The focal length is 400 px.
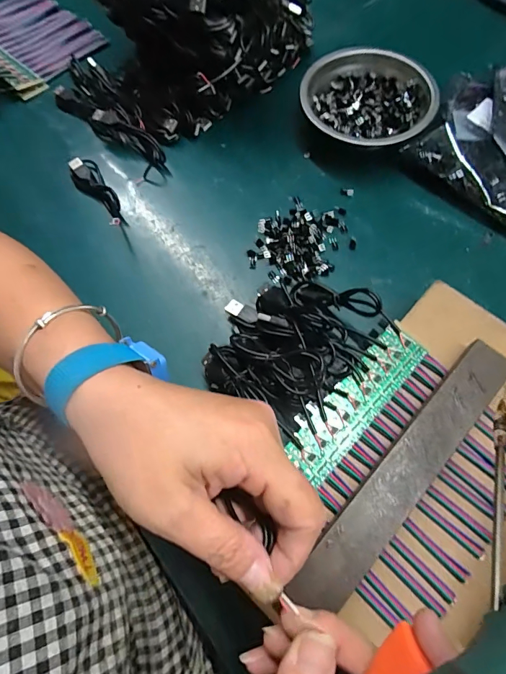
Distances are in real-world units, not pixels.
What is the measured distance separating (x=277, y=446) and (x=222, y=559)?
0.169 ft

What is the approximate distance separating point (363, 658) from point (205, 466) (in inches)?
4.02

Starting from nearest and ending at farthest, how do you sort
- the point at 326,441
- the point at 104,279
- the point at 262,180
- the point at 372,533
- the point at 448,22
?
the point at 372,533
the point at 326,441
the point at 104,279
the point at 262,180
the point at 448,22

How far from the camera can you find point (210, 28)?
0.357 meters

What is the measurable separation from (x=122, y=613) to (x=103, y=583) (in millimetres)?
21

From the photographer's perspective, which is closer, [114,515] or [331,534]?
[331,534]

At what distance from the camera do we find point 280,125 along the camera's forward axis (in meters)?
0.430

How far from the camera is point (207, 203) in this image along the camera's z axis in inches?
15.66

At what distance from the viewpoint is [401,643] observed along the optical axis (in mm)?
161

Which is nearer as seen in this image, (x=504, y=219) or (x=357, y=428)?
(x=357, y=428)

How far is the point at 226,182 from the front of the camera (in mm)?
406

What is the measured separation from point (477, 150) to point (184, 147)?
29.0 cm

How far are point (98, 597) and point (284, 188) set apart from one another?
0.363 m

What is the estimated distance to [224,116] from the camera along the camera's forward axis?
43.6cm

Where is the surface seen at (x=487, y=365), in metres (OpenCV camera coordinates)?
(0.158, 0.019, 0.270)

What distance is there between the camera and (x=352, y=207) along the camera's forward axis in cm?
38.5

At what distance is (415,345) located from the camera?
0.960 feet

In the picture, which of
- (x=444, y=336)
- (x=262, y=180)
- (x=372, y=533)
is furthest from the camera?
(x=262, y=180)

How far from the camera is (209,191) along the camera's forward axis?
15.83 inches

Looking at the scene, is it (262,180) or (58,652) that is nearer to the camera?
(58,652)

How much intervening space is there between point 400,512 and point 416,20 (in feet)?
2.111

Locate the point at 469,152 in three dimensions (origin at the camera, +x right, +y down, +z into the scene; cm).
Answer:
(20.4, -17.4, 37.8)

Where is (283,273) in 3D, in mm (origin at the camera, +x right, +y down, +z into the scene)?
(27, -56, 359)
